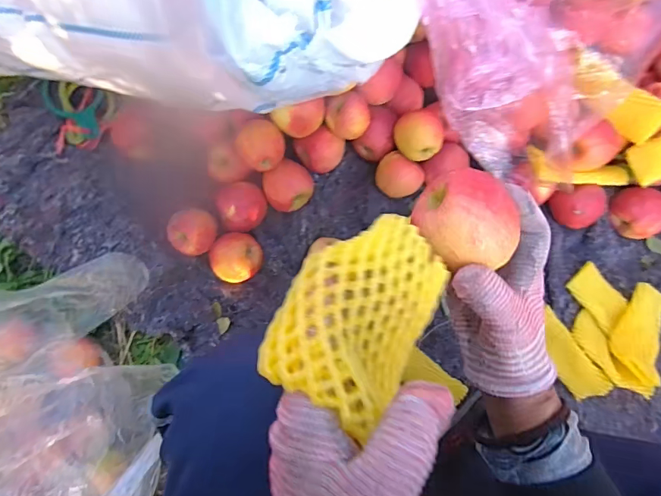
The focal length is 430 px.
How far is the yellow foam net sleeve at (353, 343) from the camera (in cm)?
23.3
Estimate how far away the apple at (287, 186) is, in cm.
72.0
